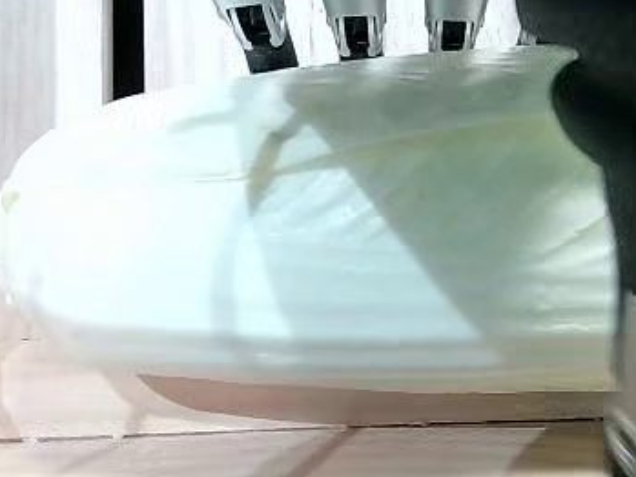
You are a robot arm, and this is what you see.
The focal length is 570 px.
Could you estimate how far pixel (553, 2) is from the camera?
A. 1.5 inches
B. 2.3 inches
B. 2.3 inches

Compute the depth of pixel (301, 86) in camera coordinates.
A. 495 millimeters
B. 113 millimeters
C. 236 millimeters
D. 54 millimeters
B. 113 millimeters

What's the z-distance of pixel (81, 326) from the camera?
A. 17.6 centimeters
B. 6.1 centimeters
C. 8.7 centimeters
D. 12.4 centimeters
D. 12.4 centimeters

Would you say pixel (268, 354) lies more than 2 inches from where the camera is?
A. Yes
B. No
A. Yes

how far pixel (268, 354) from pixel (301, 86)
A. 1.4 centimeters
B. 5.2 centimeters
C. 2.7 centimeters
B. 5.2 centimeters

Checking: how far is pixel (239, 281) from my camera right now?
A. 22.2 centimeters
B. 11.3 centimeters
B. 11.3 centimeters

